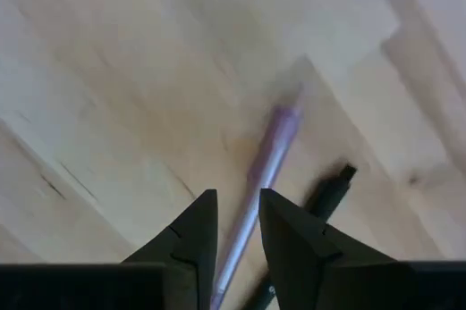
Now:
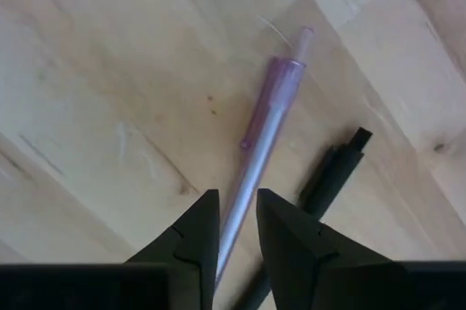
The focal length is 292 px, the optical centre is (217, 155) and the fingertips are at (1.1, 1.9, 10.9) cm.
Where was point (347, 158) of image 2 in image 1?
[337, 188]
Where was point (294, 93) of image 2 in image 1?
[294, 134]
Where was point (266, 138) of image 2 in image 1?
[270, 170]
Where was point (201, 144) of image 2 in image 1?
[214, 174]
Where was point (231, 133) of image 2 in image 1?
[240, 166]
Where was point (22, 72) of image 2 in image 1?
[67, 112]
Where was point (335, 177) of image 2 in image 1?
[327, 204]
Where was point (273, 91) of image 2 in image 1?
[276, 132]
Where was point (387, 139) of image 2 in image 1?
[370, 174]
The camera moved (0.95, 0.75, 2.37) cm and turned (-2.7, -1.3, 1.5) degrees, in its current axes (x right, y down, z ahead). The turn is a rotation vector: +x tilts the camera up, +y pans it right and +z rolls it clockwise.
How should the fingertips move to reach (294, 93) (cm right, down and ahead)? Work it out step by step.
Same point in image 1: (294, 134)
Lens distortion: small
With the camera's turn undone = (294, 134) rotated by (2.7, 1.3, -1.5) degrees = (301, 118)
Disparity in y = 118 − 93 = 25 px
Pixels from centre = 118 − 155 = -37 px
Depth = (focal length × move down − pixels from centre × move ahead) / disparity = (292 × 0.75 − (-37) × 2.37) / 25 = (219 − (-87.69)) / 25 = 306.69 / 25 = 12.3 cm
Right of the camera = (x − centre x) × depth / focal length = (294 − 217) × 12.3 / 292 = 3.2 cm
Down from the camera = (y − centre y) × depth / focal length = (93 − 155) × 12.3 / 292 = -2.6 cm
Offset = (right, down, depth) − fingertips = (3.2, -2.6, 12.3) − (1.1, 1.9, 10.9) = (2.1, -4.5, 1.4) cm
Between the fingers? no
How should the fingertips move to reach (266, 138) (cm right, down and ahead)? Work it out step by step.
Same point in image 1: (270, 170)
Lens distortion: small
With the camera's turn undone = (270, 170) rotated by (2.7, 1.3, -1.5) degrees = (277, 155)
Disparity in y = 155 − 138 = 17 px
Pixels from centre = 155 − 155 = 0 px
Depth = (focal length × move down − pixels from centre × move ahead) / disparity = (292 × 0.75 − 0 × 2.37) / 17 = (219 − 0) / 17 = 219 / 17 = 12.9 cm
Right of the camera = (x − centre x) × depth / focal length = (266 − 217) × 12.9 / 292 = 2.2 cm
Down from the camera = (y − centre y) × depth / focal length = (138 − 155) × 12.9 / 292 = -0.8 cm
Offset = (right, down, depth) − fingertips = (2.2, -0.8, 12.9) − (1.1, 1.9, 10.9) = (1.1, -2.7, 2.0) cm
Between the fingers? no
